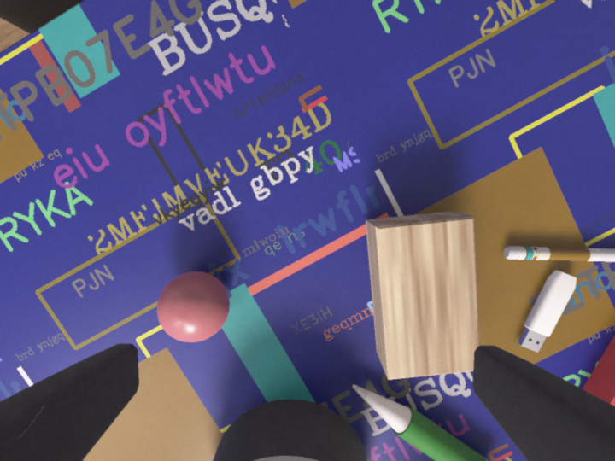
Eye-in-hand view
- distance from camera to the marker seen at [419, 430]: 21.2 cm
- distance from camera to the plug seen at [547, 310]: 21.1 cm
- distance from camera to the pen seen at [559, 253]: 20.7 cm
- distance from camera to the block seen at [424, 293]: 18.3 cm
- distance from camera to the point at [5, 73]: 20.1 cm
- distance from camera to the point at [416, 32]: 19.7 cm
